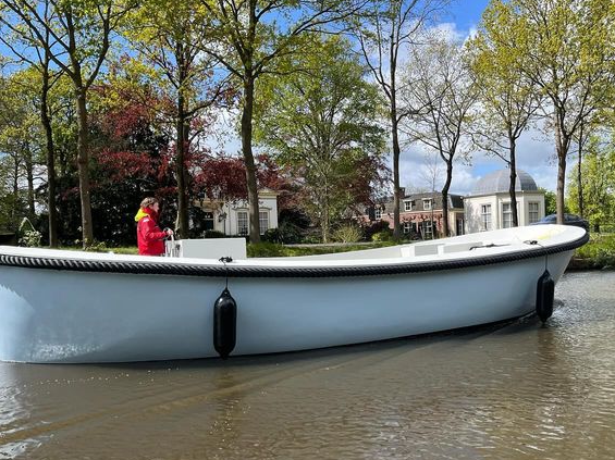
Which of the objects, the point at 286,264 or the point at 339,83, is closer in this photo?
the point at 286,264

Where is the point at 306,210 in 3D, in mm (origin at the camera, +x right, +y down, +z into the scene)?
(-46, -1103, 33405)

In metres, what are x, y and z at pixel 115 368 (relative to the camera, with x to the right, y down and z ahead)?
(-1.81, 1.31, 5.57)

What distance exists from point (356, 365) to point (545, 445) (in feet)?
8.23

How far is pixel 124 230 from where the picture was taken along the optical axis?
25.8 metres

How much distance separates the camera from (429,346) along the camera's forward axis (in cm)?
652

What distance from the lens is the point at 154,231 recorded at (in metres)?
6.69

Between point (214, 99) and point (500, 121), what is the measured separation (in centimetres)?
1355

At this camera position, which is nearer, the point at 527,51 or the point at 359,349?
the point at 359,349

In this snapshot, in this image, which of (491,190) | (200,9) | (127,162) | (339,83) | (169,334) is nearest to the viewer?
(169,334)

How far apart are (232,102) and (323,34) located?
3.62 meters

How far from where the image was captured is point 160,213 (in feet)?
83.4

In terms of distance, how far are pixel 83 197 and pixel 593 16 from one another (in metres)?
15.9

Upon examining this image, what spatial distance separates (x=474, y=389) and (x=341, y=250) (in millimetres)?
13937

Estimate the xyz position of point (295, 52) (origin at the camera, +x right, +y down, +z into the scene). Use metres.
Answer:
(-0.32, -4.87, 16.34)

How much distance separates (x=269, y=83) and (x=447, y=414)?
51.0 feet

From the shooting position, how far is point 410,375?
5200 millimetres

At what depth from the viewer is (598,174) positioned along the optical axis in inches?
2070

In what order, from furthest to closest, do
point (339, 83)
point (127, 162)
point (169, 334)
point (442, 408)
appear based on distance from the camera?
point (339, 83), point (127, 162), point (169, 334), point (442, 408)

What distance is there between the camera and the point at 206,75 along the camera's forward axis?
18146 mm

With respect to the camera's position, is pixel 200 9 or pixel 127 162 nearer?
pixel 200 9

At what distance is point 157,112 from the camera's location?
1925 cm

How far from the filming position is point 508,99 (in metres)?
22.7
